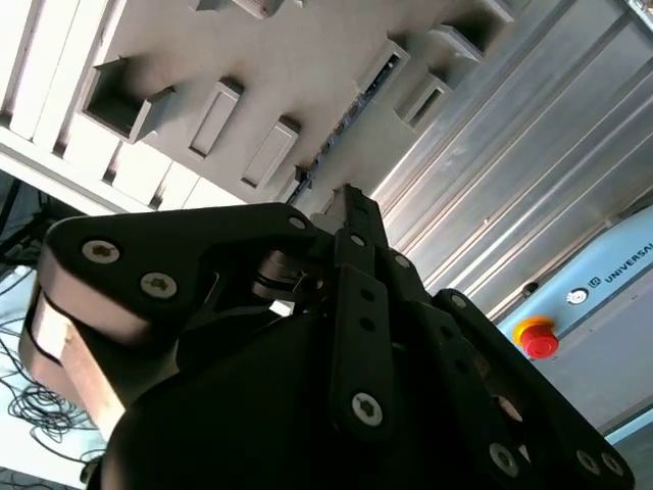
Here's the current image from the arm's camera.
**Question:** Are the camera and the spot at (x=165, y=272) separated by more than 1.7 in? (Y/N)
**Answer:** Y

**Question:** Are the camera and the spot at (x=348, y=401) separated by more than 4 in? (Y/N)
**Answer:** N

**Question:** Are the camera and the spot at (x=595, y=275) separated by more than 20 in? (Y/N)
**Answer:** N

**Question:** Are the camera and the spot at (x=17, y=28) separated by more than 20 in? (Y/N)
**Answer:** N

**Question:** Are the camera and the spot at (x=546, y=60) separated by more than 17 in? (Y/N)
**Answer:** N

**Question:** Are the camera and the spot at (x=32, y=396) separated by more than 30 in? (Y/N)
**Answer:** Y

